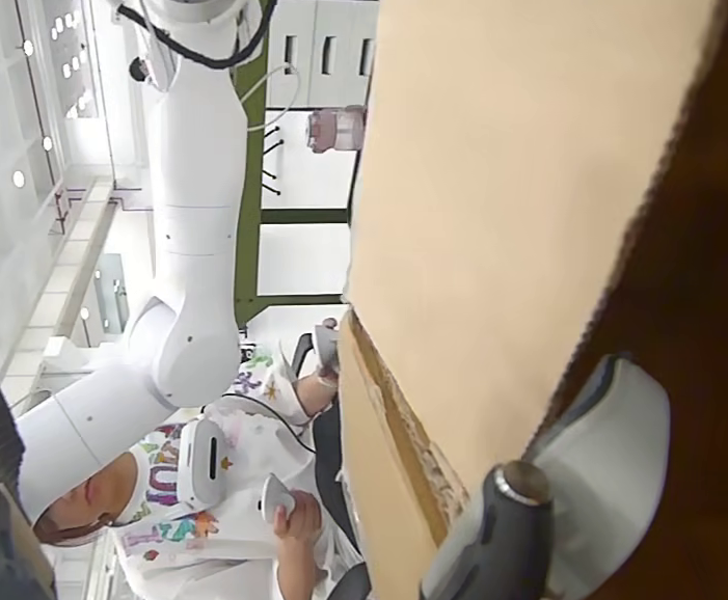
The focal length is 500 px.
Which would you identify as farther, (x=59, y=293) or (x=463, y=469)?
(x=59, y=293)

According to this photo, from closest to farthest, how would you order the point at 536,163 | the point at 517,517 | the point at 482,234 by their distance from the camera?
1. the point at 517,517
2. the point at 536,163
3. the point at 482,234

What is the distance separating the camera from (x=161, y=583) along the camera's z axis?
0.82 meters

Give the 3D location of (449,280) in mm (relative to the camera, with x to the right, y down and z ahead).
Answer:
(22, -5, 143)

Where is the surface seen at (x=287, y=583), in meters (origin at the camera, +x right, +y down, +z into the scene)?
(-0.136, 0.502, 0.833)

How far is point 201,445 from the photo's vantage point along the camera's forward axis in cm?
80.6

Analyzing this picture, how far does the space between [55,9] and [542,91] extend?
25.103 feet

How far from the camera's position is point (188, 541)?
2.676ft

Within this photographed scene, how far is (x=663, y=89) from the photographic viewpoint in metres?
0.08

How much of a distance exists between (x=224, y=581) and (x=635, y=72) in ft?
3.27

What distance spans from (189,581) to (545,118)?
0.99 meters

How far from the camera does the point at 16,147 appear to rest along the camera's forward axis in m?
5.56

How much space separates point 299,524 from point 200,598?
263mm

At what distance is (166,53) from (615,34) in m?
0.36

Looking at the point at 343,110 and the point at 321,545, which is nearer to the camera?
the point at 321,545

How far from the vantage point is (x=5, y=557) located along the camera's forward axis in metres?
0.06

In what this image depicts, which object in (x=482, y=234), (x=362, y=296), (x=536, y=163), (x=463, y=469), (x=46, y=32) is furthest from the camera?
(x=46, y=32)

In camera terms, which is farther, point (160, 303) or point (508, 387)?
point (160, 303)

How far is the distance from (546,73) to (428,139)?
0.160 ft

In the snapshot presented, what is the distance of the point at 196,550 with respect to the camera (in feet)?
2.69

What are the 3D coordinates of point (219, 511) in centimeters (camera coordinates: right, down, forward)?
(-25.7, 37.4, 82.6)

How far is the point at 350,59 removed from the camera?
1.61 metres

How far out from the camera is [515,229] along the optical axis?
11.3cm
